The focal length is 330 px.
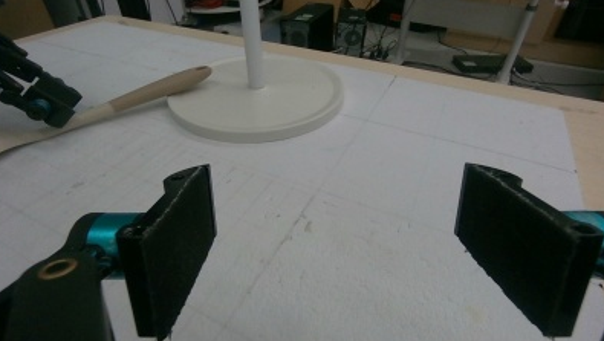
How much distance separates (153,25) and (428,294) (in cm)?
67.0

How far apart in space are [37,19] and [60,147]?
1813 millimetres

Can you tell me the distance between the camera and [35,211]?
255mm

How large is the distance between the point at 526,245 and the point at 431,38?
287.0cm

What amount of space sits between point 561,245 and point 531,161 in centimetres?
29.4

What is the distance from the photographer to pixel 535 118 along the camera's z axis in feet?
1.21

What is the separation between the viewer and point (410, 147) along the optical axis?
322mm

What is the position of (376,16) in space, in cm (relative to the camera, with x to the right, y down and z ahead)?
(63.0, -129.9, 278.4)

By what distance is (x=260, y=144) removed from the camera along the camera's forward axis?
326mm

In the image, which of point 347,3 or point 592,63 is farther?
point 347,3

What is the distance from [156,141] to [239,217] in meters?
0.14

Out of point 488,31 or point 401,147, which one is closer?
point 401,147

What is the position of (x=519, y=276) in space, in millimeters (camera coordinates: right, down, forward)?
(51, 25, 78)

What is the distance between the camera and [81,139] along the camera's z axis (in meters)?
0.33

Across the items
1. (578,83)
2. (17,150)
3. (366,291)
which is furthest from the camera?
(578,83)

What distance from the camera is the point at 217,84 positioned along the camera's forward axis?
403 millimetres

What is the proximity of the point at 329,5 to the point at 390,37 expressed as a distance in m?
0.77

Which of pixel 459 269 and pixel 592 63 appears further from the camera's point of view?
pixel 592 63

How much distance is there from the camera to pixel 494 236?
8.6 cm

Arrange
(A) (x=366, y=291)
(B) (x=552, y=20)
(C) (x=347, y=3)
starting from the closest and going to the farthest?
1. (A) (x=366, y=291)
2. (B) (x=552, y=20)
3. (C) (x=347, y=3)

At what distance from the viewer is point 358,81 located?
43.7 centimetres

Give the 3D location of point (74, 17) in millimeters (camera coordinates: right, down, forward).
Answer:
(-1336, -898, 1931)

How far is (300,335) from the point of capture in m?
0.18
